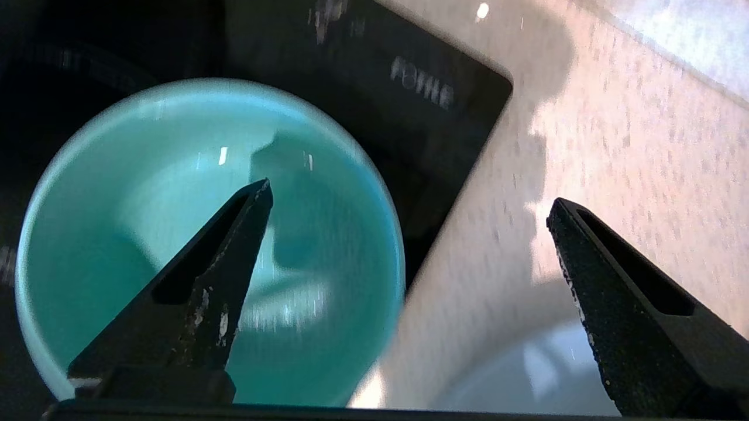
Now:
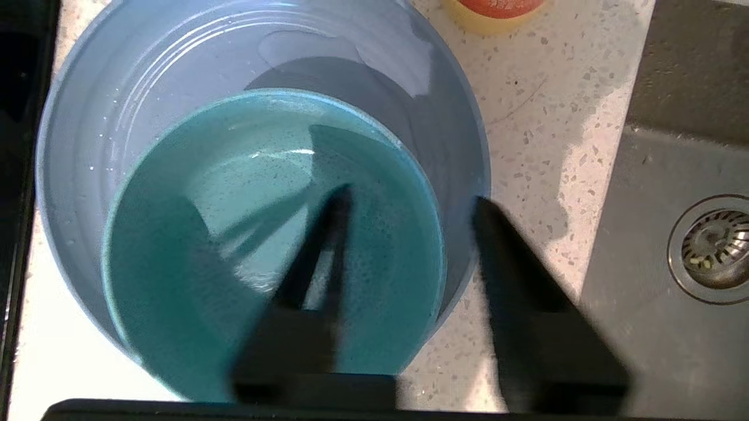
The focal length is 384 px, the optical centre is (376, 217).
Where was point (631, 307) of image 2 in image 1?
out of view
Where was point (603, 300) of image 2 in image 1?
out of view
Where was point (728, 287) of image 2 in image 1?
out of view
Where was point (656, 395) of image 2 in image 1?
out of view
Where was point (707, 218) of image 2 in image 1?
out of view
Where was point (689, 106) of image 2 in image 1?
out of view
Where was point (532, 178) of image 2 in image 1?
out of view
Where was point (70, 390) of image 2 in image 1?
out of view
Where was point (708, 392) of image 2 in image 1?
out of view
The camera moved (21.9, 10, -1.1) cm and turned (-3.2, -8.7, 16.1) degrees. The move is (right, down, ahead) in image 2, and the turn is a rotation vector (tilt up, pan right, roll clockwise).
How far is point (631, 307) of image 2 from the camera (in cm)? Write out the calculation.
Match in image 1: out of view, so can't triangulate
Depth ~ 42.7 cm
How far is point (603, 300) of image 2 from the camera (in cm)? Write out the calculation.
Match in image 1: out of view, so can't triangulate
Depth ~ 42.7 cm
